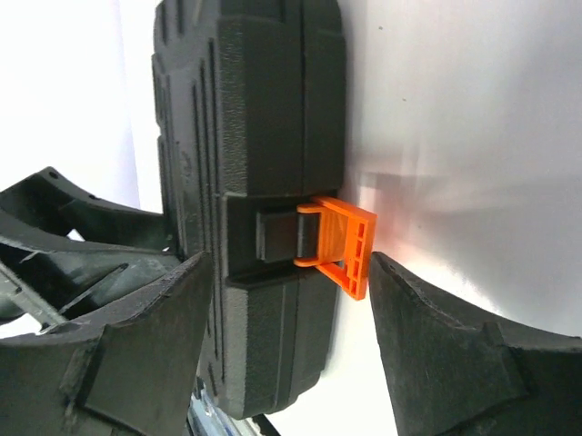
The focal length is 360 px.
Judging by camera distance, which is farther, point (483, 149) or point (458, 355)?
point (483, 149)

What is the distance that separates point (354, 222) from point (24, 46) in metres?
0.763

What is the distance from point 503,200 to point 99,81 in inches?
30.76

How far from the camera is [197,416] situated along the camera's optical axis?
530mm

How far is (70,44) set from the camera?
26.59 inches

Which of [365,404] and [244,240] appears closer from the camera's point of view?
[244,240]

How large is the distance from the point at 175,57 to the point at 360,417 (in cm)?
23.6

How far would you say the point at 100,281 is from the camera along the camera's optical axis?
0.787 feet

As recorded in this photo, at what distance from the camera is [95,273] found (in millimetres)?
238

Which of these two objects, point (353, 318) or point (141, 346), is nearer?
point (141, 346)

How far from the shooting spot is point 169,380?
0.095 m

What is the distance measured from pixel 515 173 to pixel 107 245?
23.6cm

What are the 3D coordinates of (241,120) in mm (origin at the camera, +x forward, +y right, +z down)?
(154, -22, -40)

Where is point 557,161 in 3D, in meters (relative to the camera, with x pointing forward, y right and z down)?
(0.112, 0.083, -0.017)

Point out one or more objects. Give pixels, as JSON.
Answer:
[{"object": "orange latch", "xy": [341, 240]}]

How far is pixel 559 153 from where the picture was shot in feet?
0.364

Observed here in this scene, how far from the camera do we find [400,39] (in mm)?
154

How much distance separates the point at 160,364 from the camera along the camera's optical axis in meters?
0.089
